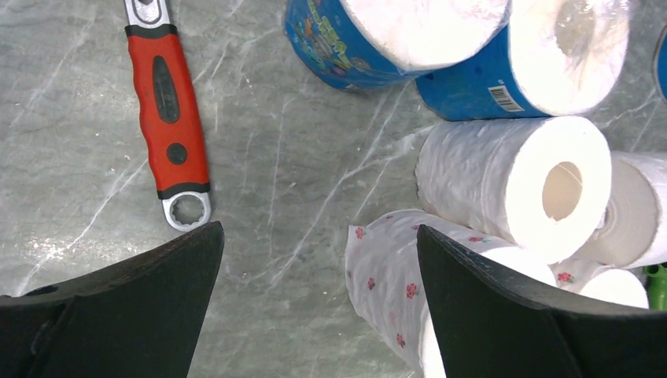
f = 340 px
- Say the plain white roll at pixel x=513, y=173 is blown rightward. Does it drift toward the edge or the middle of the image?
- the edge
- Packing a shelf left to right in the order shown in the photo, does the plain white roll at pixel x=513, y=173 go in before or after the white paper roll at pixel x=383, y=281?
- after
